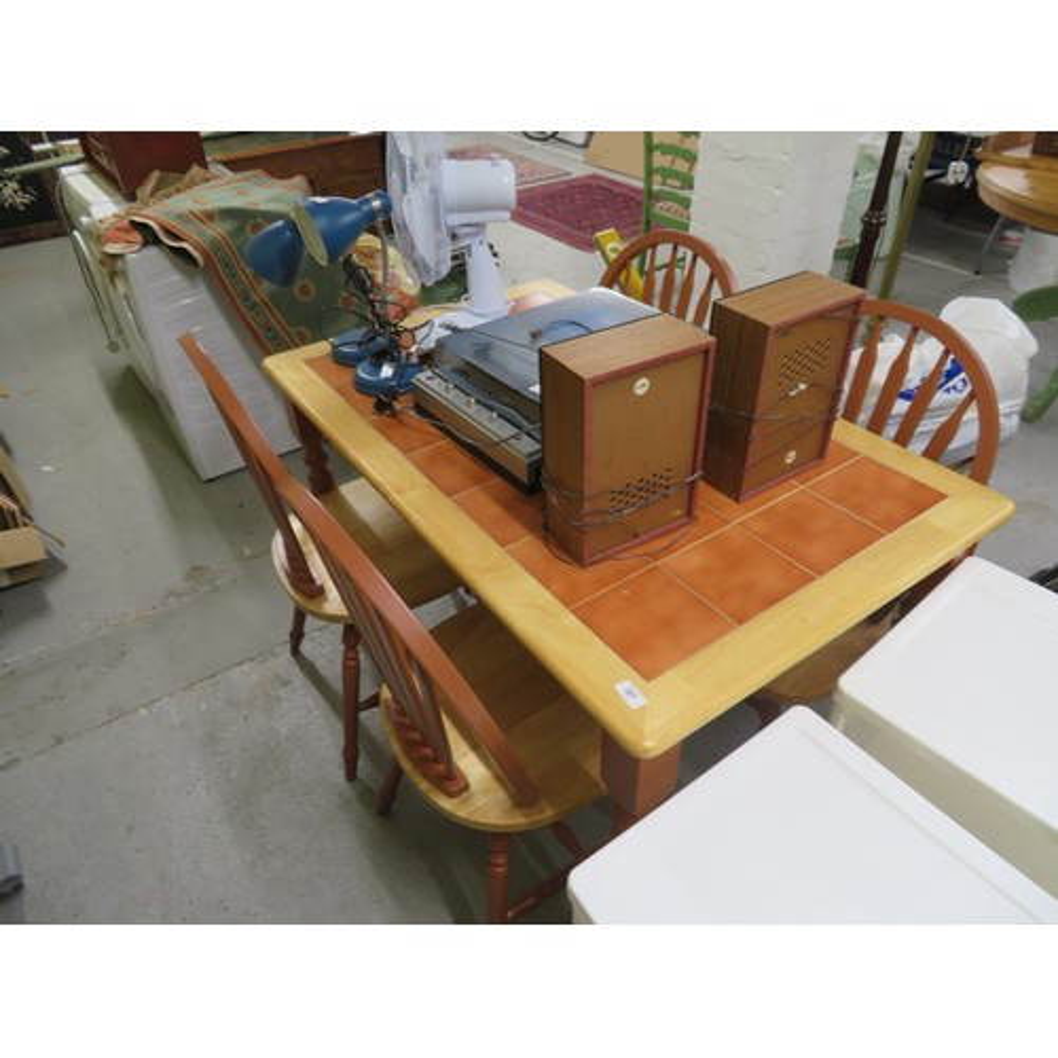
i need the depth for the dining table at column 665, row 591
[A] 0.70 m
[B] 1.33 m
[B]
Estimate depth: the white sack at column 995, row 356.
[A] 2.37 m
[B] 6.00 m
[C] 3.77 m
[A]
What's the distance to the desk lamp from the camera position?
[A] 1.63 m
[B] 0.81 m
[A]
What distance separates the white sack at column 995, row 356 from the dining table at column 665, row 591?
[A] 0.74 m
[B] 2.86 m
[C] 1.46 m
[C]
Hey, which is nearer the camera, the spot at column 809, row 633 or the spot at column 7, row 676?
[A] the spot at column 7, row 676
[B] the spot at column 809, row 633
[B]
